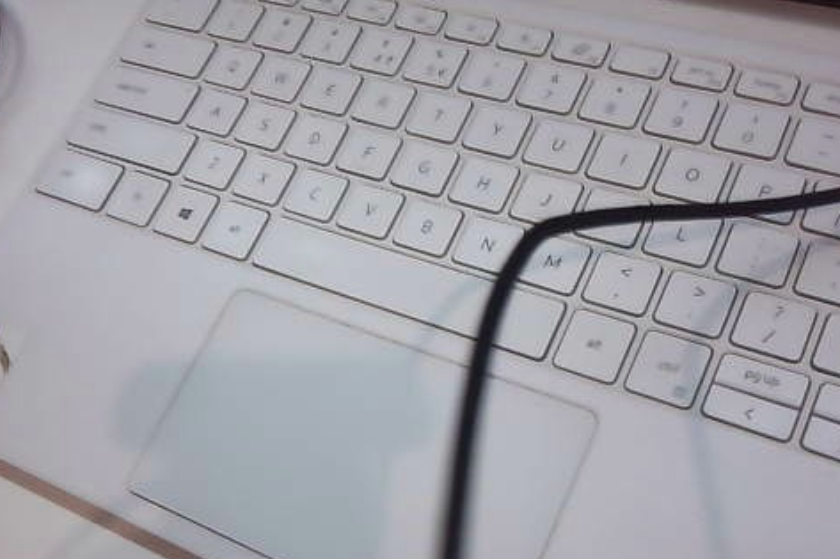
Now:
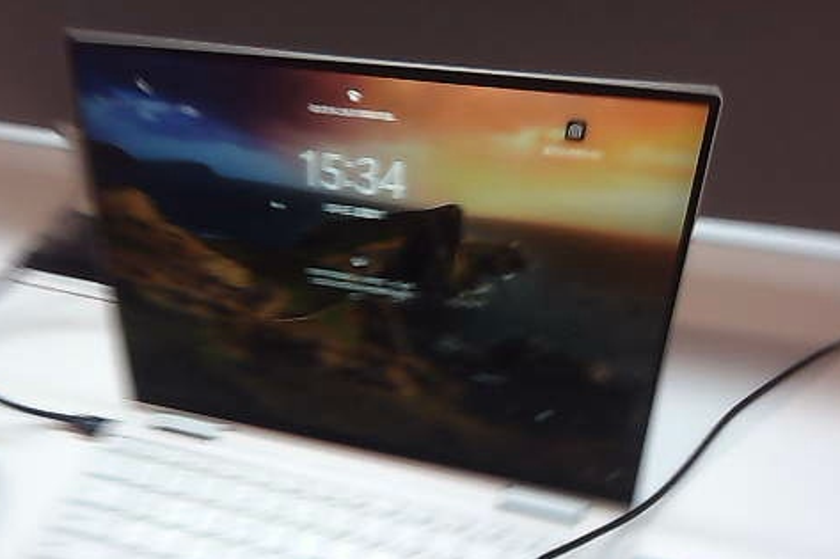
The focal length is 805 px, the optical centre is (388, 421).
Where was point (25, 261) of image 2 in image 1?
out of view
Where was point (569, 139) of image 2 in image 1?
out of view
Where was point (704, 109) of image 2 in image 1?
out of view
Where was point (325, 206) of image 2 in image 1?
out of view
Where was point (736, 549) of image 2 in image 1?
out of view
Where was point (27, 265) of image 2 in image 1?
out of view
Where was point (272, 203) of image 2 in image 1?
out of view
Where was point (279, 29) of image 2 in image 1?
out of view
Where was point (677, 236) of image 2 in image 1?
out of view
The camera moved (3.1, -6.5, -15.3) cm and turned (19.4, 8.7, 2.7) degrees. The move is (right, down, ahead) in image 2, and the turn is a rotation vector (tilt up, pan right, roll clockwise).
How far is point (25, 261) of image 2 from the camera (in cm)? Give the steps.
In image 1: out of view, so can't triangulate
Estimated depth ~ 58.9 cm
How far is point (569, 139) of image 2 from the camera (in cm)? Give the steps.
In image 1: out of view, so can't triangulate
Estimated depth ~ 32.5 cm
